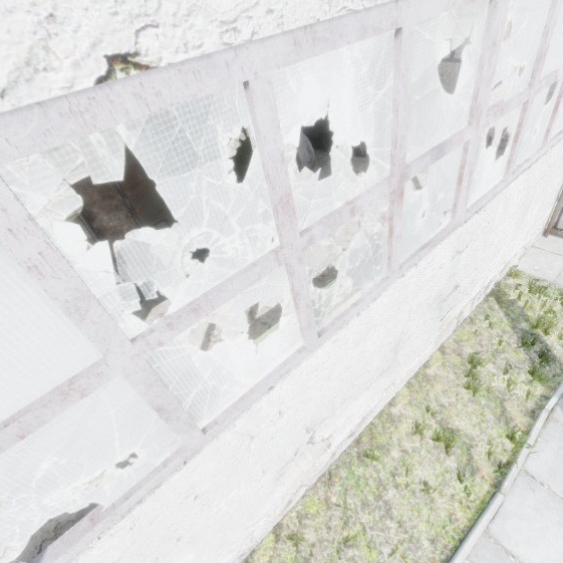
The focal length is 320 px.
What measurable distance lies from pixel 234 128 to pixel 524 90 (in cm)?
914

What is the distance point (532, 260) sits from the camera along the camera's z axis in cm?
713

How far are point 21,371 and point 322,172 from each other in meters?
11.0

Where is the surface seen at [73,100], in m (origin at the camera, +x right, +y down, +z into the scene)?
(-0.79, -0.69, 1.24)

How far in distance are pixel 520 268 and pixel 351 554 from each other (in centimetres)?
650

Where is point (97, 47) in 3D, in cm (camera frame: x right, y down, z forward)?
(-67, -86, 119)

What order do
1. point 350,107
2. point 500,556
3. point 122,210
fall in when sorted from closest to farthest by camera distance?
point 500,556 < point 122,210 < point 350,107

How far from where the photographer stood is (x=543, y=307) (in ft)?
19.9

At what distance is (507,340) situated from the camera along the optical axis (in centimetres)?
580

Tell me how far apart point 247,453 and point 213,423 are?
69cm

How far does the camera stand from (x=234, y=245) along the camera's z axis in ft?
31.8

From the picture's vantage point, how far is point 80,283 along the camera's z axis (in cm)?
154

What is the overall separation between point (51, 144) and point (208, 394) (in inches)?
216

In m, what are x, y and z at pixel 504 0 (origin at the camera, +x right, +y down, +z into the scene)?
(1.92, -2.42, 2.72)

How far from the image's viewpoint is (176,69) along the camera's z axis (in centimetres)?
141

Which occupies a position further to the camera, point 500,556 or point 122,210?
point 122,210

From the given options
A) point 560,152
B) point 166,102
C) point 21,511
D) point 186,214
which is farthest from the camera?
point 186,214

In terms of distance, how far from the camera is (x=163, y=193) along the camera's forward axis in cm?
808

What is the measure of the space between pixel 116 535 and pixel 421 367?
16.4 feet

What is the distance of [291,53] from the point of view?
171 centimetres

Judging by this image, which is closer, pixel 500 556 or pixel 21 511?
pixel 500 556

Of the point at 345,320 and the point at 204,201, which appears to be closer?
the point at 345,320

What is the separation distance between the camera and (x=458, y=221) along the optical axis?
4.12 meters
